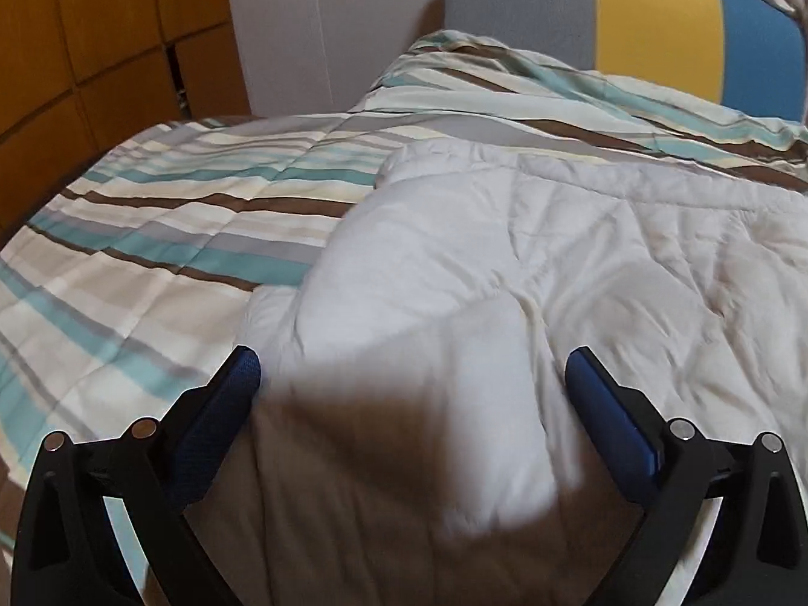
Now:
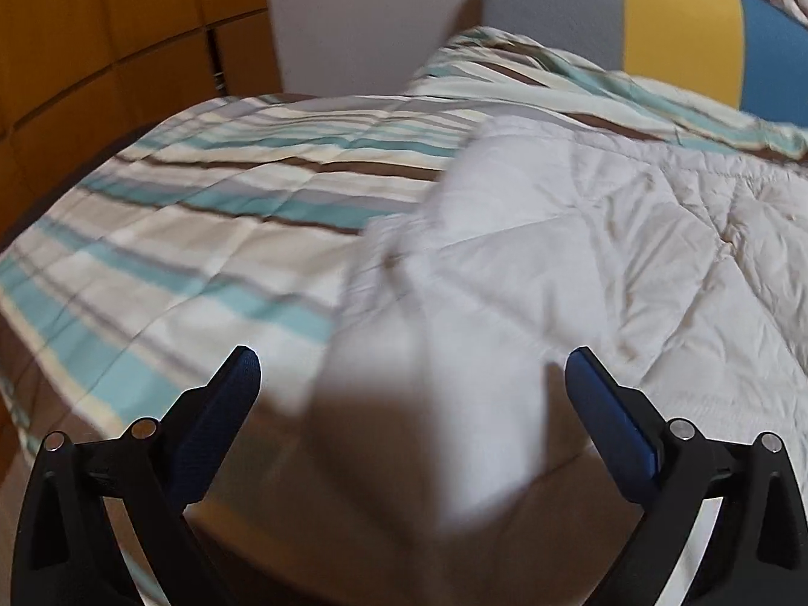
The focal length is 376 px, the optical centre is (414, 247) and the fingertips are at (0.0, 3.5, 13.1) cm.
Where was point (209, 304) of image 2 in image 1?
[116, 375]
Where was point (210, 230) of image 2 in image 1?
[129, 283]
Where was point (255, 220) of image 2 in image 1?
[171, 272]
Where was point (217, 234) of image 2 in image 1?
[135, 288]
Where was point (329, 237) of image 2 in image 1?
[234, 296]
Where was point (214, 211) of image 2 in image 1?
[137, 260]
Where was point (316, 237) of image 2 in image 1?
[222, 296]
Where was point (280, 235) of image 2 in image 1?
[190, 292]
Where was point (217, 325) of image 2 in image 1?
[121, 399]
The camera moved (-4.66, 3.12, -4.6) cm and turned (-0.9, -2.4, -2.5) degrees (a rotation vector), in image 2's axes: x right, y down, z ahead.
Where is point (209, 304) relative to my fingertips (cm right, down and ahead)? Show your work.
Same point in image 1: (116, 375)
Lens distortion: too large to triangulate
Estimated depth ≈ 22.3 cm
Right of the camera ≈ -13.8 cm
Down from the camera ≈ 3.8 cm
Offset = (right, down, depth) - fingertips = (-13.8, 3.8, 22.3) - (0.0, 3.5, 13.1) = (-13.8, 0.3, 9.2) cm
Is that point where the fingertips would close? no
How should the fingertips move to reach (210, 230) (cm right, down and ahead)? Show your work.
Same point in image 1: (129, 283)
Lens distortion: too large to triangulate
Estimated depth ≈ 29.0 cm
Right of the camera ≈ -17.7 cm
Down from the camera ≈ -1.5 cm
Offset = (right, down, depth) - fingertips = (-17.7, -1.5, 29.0) - (0.0, 3.5, 13.1) = (-17.7, -5.0, 15.9) cm
Is that point where the fingertips would close? no
